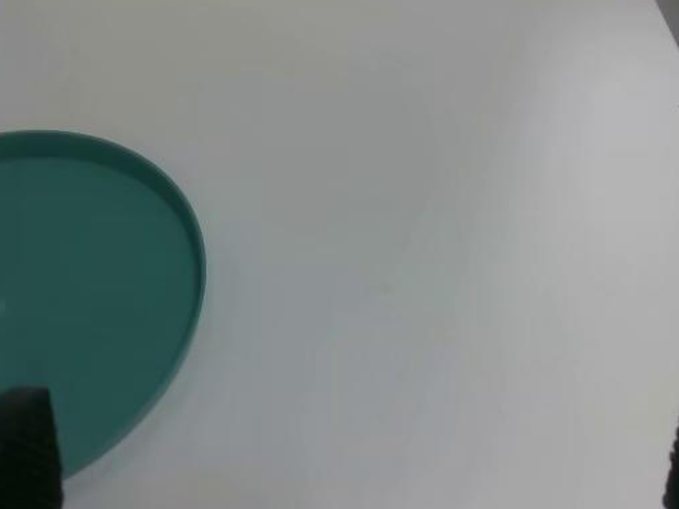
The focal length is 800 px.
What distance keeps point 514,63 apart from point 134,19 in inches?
10.41

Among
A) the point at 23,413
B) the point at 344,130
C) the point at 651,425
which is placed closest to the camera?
the point at 23,413

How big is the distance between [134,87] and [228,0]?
0.337ft

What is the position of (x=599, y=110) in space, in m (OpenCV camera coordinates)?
(0.160, -0.089, 0.500)

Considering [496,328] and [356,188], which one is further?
[356,188]

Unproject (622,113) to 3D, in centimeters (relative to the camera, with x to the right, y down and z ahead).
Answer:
(17.4, -8.7, 49.7)

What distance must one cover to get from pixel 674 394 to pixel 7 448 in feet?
1.159

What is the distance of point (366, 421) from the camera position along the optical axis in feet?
1.263

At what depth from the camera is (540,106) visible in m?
0.504

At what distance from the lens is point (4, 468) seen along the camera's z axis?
9.9cm

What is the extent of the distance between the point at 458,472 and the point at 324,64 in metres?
0.286

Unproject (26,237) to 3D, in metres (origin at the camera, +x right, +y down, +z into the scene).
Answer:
(-0.175, -0.009, 0.456)

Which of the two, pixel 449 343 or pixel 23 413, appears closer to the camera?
pixel 23 413

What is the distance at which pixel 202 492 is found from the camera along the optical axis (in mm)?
369

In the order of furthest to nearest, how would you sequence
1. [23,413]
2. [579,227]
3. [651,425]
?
[579,227]
[651,425]
[23,413]

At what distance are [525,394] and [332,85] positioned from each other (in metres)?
0.241

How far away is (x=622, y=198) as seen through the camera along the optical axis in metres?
0.458

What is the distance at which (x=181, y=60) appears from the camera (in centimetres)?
54.2

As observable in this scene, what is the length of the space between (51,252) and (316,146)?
164 millimetres

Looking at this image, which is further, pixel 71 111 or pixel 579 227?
pixel 71 111

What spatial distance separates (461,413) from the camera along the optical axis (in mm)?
386

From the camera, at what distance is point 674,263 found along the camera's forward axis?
43.1 centimetres

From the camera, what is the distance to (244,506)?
1.195 feet
